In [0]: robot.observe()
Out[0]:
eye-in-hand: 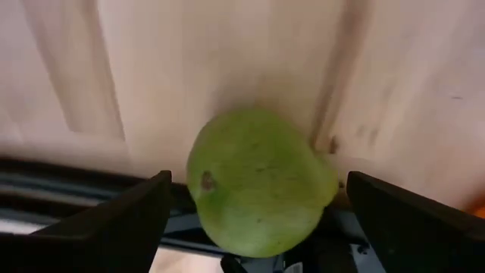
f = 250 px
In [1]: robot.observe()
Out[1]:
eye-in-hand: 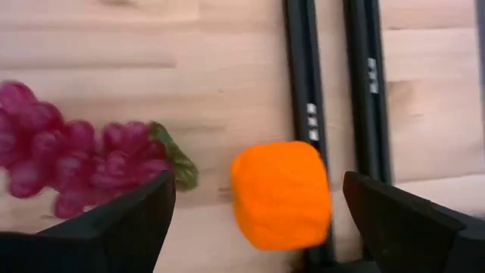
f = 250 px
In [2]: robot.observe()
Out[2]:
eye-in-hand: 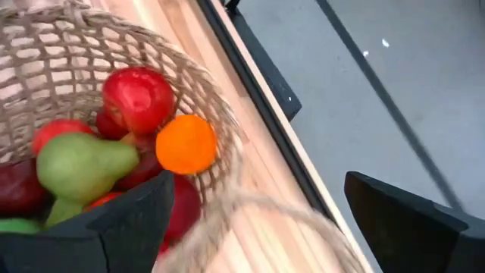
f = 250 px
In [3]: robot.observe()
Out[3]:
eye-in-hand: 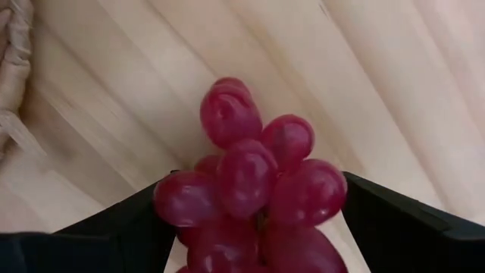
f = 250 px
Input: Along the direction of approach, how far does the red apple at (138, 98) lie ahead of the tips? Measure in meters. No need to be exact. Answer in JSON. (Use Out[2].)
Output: {"estimate_m": 0.17}
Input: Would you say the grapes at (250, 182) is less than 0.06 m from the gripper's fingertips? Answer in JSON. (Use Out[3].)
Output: {"estimate": true}
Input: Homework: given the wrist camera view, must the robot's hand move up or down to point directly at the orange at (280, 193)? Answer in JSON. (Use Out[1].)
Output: {"estimate": "down"}
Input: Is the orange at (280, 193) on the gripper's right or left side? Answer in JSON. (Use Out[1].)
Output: {"estimate": "right"}
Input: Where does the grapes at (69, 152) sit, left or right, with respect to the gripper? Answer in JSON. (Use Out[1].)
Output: {"estimate": "left"}
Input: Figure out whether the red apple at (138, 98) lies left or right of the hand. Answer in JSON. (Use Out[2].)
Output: {"estimate": "left"}
